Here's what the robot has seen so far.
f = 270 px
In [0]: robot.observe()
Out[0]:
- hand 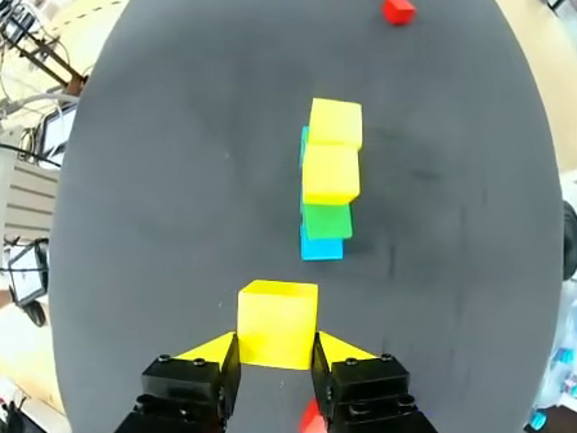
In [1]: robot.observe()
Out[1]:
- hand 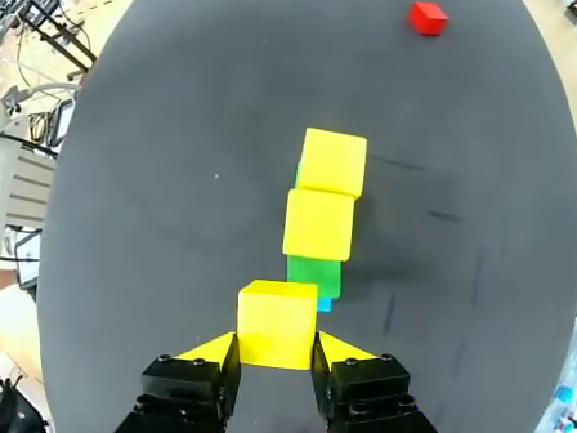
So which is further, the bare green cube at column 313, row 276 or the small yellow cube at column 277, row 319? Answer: the bare green cube
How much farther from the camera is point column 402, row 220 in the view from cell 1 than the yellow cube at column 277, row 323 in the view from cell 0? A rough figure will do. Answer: 12 centimetres
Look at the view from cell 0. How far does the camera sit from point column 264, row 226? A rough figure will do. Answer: 24 centimetres
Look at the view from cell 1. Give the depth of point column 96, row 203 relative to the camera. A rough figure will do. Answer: 22 centimetres
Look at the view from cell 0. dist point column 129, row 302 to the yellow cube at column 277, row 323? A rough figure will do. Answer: 21 centimetres
